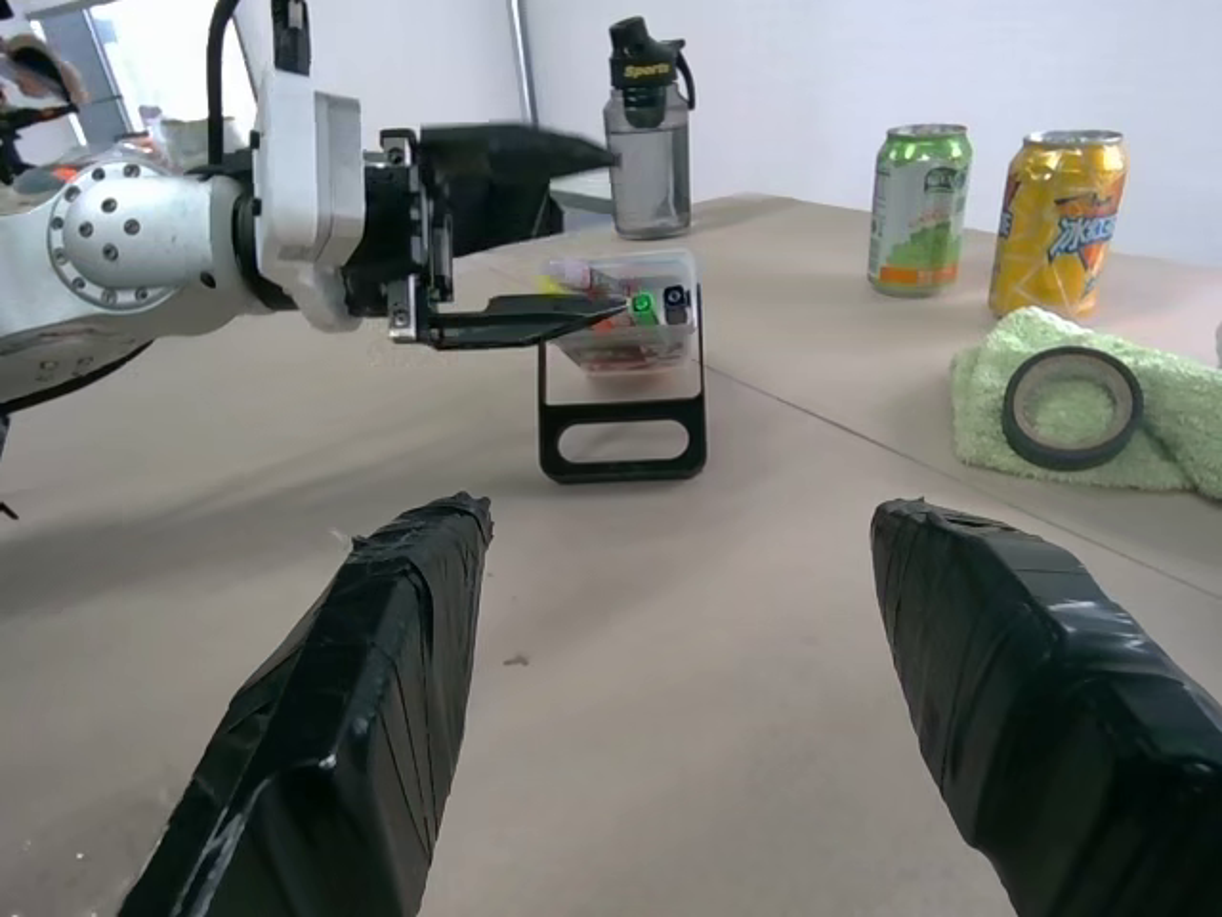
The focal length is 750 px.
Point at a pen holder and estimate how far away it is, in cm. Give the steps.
Position in the image: (617, 377)
Endpoints: (616, 258), (624, 480)
Apparent span = sqrt((624 - 616)^2 + (480 - 258)^2) = 222 px
True span ≈ 10.0 cm
Depth = focal length * true span / apparent span = 750 * 10.0 / 222 = 33.8 cm
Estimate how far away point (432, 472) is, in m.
0.36
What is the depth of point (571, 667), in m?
0.24
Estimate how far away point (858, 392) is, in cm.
39.4
